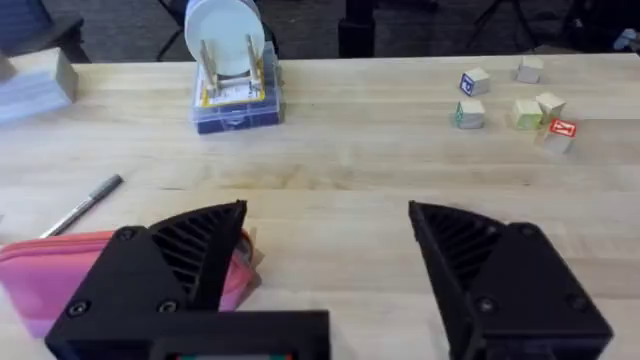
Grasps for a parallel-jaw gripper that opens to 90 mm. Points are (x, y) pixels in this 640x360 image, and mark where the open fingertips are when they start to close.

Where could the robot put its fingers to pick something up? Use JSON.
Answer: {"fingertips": [[452, 121], [484, 120]]}

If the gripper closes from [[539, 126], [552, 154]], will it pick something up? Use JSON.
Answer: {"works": false, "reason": "blocked"}

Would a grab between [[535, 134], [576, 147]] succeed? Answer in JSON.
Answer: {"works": true}

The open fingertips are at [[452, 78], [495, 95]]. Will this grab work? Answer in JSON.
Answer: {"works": true}

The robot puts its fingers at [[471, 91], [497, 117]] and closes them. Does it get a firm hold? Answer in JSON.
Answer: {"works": false, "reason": "finger_hits_object"}

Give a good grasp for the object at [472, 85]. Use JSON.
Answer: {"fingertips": [[458, 81], [489, 92]]}

